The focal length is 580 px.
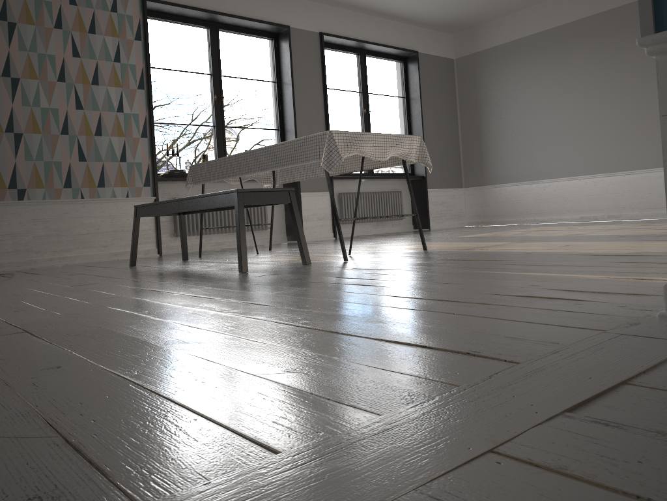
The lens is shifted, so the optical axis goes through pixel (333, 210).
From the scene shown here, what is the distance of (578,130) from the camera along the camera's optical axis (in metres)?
7.54

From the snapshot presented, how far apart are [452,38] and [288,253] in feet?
18.8

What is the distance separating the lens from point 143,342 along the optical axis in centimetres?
133

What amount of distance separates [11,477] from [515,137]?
27.2 feet

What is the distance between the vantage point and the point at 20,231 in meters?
5.04

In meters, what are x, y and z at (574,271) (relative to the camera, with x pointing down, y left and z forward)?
(0.23, -0.91, 2.19)

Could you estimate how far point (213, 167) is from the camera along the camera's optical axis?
14.9 ft

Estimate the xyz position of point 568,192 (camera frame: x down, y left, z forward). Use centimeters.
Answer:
(-25, -313, 768)

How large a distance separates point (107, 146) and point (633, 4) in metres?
6.24

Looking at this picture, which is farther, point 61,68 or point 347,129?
point 347,129

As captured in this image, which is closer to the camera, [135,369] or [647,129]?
[135,369]

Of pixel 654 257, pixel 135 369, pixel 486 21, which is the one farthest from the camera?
pixel 486 21

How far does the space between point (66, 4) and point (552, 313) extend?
5.47 m

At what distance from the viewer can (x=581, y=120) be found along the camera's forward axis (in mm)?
7505

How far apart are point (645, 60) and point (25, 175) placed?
6840mm

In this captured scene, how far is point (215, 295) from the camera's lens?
216cm

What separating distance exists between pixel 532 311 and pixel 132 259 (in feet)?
11.6

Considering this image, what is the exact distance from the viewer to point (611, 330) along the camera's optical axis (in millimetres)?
1133

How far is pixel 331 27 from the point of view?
745 centimetres

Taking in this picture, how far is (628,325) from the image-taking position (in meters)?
1.17

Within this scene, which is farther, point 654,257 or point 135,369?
point 654,257

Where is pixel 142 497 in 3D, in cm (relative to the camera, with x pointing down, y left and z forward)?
(28, 19, 56)

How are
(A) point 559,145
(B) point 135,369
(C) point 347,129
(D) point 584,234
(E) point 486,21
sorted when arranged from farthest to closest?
(C) point 347,129
(E) point 486,21
(A) point 559,145
(D) point 584,234
(B) point 135,369
